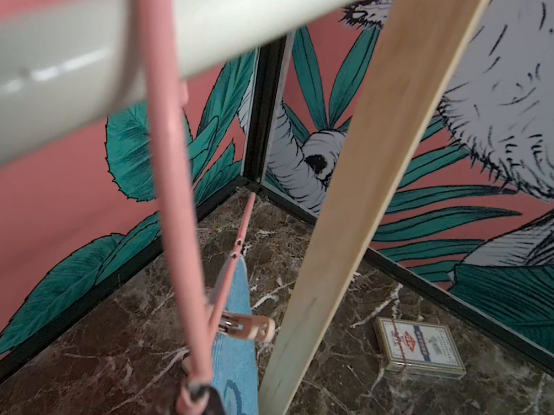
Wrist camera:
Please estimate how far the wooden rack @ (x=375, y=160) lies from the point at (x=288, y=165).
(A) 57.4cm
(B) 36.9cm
A
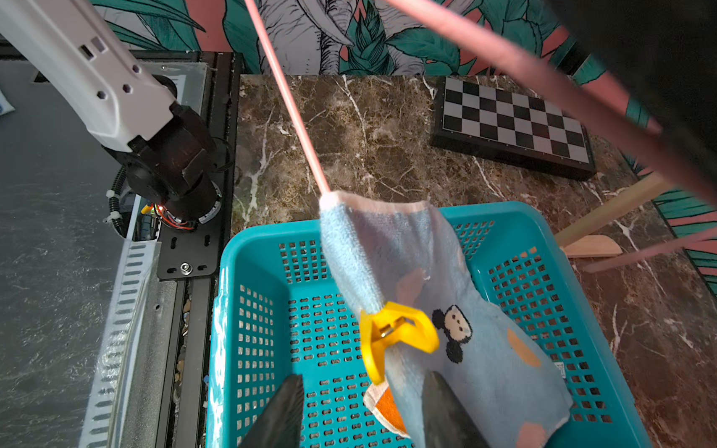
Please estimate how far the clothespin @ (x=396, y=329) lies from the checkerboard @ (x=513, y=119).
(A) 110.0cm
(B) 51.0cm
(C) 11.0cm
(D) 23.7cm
B
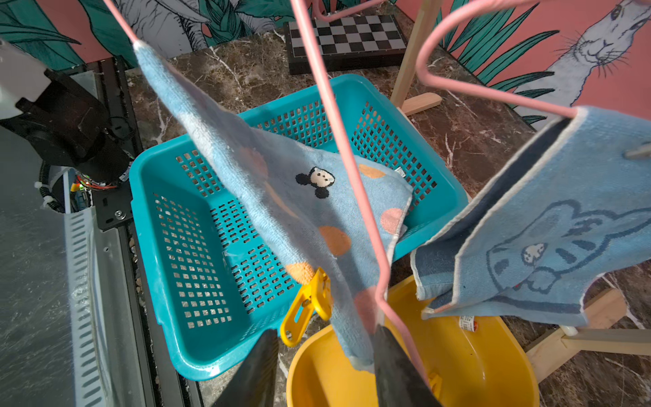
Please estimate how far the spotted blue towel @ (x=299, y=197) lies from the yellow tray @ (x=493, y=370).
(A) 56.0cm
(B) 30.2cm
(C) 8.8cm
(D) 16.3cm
B
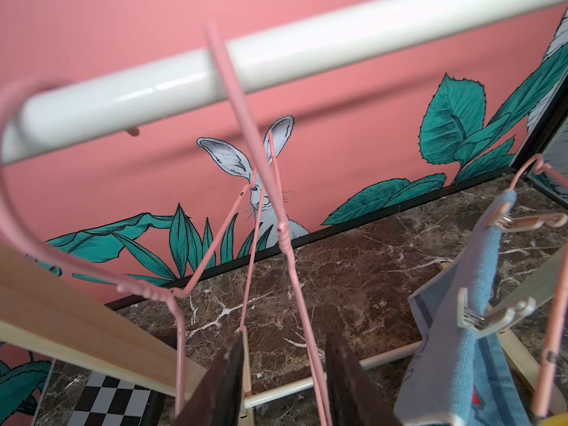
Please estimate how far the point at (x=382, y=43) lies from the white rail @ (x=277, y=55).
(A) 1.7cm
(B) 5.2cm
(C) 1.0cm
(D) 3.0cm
D
